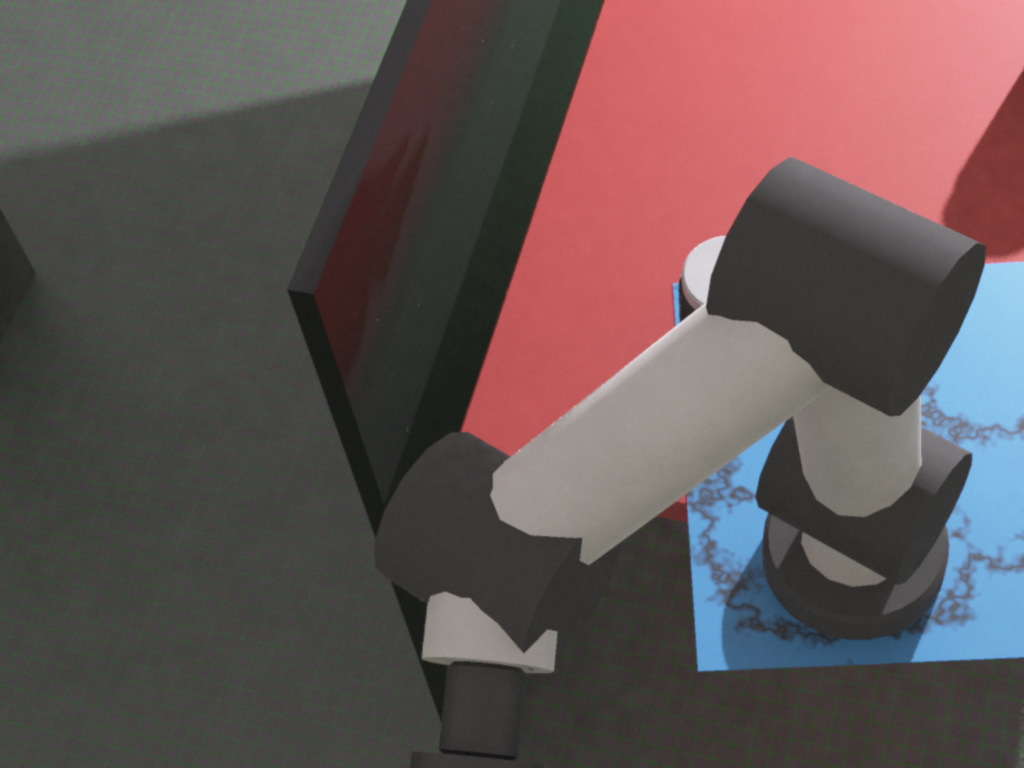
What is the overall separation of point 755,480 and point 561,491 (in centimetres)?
40.2

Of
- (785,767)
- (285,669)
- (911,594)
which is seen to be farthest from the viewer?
(285,669)

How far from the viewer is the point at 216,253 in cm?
249.1

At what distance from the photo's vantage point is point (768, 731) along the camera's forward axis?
2016 millimetres

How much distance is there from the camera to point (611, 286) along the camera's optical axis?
1.468m

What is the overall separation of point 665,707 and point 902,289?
1.247 m

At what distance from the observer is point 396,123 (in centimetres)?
132.7

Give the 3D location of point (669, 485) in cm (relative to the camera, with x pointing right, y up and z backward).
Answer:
(8.8, -5.7, -97.2)

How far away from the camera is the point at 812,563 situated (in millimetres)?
1265

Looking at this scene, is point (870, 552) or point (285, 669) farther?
point (285, 669)

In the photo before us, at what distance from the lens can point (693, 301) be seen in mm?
1339

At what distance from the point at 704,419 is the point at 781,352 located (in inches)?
2.29

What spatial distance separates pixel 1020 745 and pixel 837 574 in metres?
0.851

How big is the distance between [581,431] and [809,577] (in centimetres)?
35.3

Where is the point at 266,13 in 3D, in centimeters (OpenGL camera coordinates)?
(-38.9, 58.6, -274.8)

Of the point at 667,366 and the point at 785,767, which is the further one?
the point at 785,767

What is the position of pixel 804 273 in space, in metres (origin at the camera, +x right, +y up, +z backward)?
(0.151, 0.057, -0.893)

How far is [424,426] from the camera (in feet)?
5.070

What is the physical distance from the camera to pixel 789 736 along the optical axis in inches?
79.16

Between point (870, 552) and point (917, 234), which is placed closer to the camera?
point (917, 234)

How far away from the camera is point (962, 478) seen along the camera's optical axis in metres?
1.198

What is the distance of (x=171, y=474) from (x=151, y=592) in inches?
6.79

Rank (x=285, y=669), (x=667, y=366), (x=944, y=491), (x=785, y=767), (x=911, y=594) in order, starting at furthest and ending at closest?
(x=285, y=669)
(x=785, y=767)
(x=911, y=594)
(x=944, y=491)
(x=667, y=366)
